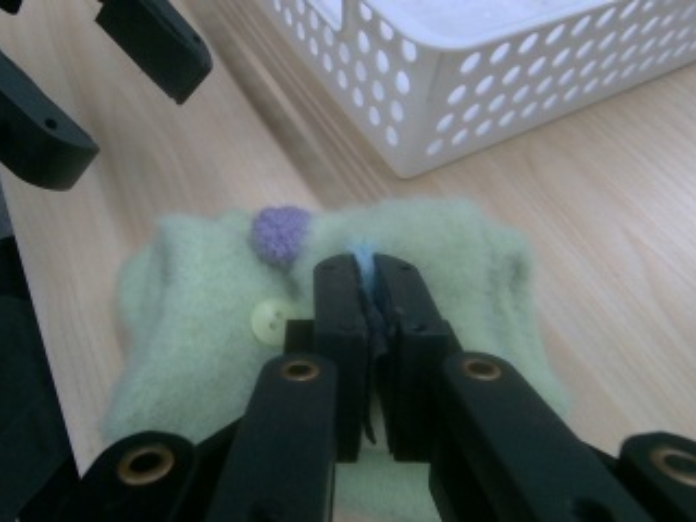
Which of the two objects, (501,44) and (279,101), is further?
(279,101)

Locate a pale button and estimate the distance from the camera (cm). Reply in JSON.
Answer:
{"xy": [272, 322], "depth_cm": 9.6}

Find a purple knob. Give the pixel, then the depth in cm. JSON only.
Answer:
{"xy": [281, 231], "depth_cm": 10.3}

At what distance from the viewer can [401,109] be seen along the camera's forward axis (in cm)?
21.2

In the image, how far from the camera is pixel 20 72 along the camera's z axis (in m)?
0.111

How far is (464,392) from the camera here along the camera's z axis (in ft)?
0.205

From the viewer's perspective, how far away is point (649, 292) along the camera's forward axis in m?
0.223

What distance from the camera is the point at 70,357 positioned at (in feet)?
0.579

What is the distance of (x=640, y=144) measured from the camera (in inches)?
10.73

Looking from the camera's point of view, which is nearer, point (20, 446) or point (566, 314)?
point (566, 314)

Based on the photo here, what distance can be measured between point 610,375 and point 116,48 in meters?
0.305

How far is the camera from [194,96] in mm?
255

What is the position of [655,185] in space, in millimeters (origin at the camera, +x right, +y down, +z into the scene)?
(161, -39, 258)

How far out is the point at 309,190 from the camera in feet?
0.758

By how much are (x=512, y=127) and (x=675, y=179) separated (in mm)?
95

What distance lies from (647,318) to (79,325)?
0.242 metres

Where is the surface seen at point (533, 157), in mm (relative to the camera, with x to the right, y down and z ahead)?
(99, -55, 259)

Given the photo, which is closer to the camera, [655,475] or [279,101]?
[655,475]

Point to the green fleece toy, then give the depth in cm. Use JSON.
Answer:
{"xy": [203, 346], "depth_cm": 9.7}

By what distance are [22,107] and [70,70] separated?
18.2 cm
